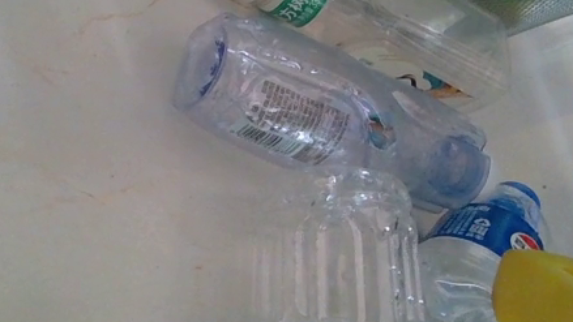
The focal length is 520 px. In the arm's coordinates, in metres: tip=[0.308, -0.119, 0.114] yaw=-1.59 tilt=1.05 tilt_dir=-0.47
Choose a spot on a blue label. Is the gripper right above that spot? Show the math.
Blue label: pixel (492, 226)
Spot straight below the gripper: (54, 303)
Error right in the image: about 0.185 m
Error up in the image: about 0.037 m
Image right, in the arm's axes = (cos(yaw), sin(yaw)) = (cos(-1.59), sin(-1.59)) = (-0.019, -1.000)
Image up, in the arm's axes = (-sin(yaw), cos(yaw)) = (1.000, -0.019)
Move = error right * image right + error up * image up = 0.185 * (-0.019, -1.000) + 0.037 * (1.000, -0.019) = (0.033, -0.186) m
Goal = tip + move = (0.308, -0.119) + (0.033, -0.186) = (0.341, -0.305) m
Length of the move = sqrt(0.033^2 + (-0.186)^2) = 0.189 m
Lined up (within 0.02 m)? 0.189 >= 0.02, so no
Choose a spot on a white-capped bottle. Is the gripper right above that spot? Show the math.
White-capped bottle: pixel (364, 3)
Spot straight below the gripper: (54, 303)
Error right in the image: about 0.111 m
Error up in the image: about 0.133 m
Image right, in the arm's axes = (cos(yaw), sin(yaw)) = (cos(-1.59), sin(-1.59)) = (-0.019, -1.000)
Image up, in the arm's axes = (-sin(yaw), cos(yaw)) = (1.000, -0.019)
Move = error right * image right + error up * image up = 0.111 * (-0.019, -1.000) + 0.133 * (1.000, -0.019) = (0.131, -0.114) m
Goal = tip + move = (0.308, -0.119) + (0.131, -0.114) = (0.439, -0.233) m
Length of the move = sqrt(0.131^2 + (-0.114)^2) = 0.174 m
Lined up (within 0.02 m)? 0.174 >= 0.02, so no
